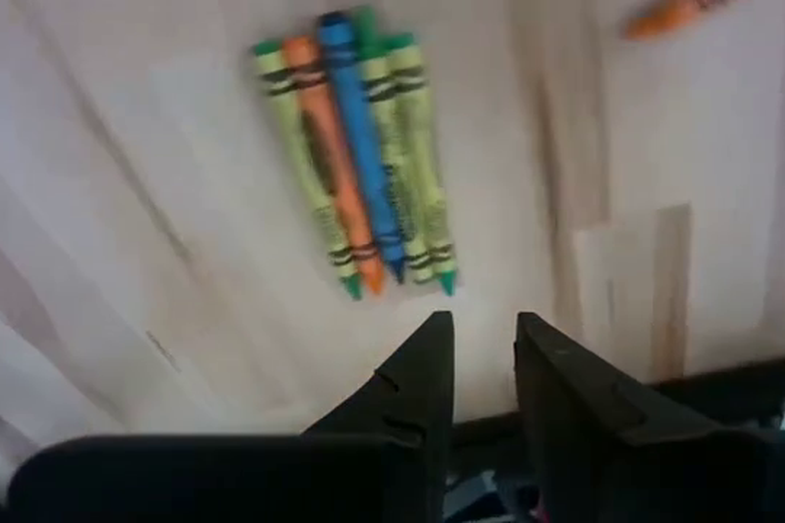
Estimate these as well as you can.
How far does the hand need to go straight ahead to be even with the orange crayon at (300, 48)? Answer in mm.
48 mm
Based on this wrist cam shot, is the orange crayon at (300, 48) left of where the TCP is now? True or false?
True
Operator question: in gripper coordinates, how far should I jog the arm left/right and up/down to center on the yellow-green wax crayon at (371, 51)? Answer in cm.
Left 3.2 cm / up 6.4 cm
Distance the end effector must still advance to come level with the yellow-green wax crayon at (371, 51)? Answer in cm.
5.0 cm
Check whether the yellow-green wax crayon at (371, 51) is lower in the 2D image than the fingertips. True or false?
False
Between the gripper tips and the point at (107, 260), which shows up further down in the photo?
The gripper tips
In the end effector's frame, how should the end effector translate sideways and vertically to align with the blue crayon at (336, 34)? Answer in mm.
Left 41 mm / up 68 mm
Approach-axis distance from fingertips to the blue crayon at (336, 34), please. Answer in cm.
4.7 cm
